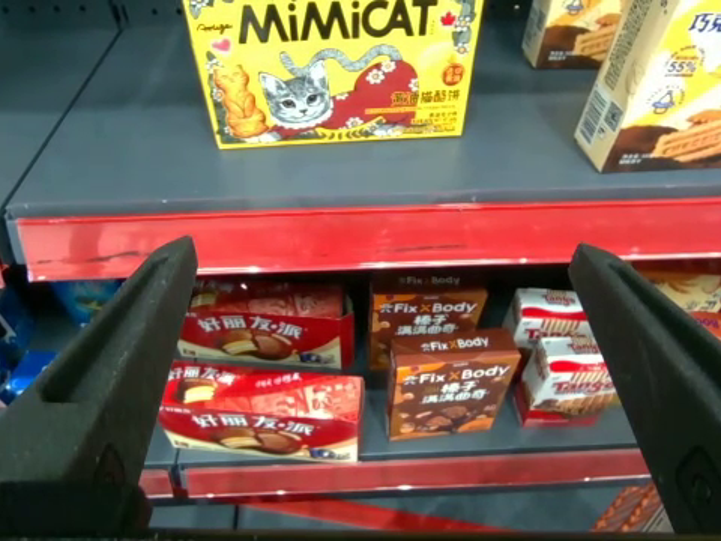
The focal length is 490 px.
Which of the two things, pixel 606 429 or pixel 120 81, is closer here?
pixel 120 81

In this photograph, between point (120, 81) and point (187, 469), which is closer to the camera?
point (120, 81)

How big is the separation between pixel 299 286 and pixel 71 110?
13.36 inches

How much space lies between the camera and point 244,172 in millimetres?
337

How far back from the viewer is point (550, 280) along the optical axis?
73.0cm

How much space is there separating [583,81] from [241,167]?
33.3cm

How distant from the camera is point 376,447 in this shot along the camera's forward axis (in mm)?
691

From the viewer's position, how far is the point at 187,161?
342 millimetres

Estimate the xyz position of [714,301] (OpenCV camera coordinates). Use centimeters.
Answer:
(46.1, 4.0, 64.3)

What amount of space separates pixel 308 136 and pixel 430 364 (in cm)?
35.7

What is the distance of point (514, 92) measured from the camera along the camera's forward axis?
1.448ft

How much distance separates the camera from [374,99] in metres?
0.345

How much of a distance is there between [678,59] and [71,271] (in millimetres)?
394

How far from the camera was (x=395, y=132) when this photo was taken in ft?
1.210

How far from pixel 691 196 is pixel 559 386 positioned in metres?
0.410

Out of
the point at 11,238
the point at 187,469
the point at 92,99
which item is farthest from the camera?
the point at 187,469

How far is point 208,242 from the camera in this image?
319 mm

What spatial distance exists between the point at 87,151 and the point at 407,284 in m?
0.392

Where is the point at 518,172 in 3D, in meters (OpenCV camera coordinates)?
(0.114, -0.071, 0.356)

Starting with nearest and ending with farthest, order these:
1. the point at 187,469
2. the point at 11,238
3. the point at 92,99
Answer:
the point at 11,238 < the point at 92,99 < the point at 187,469

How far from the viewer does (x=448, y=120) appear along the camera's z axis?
1.214 feet

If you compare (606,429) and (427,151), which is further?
(606,429)

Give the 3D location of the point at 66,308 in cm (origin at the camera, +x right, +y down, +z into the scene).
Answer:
(-44.4, 5.8, 73.1)
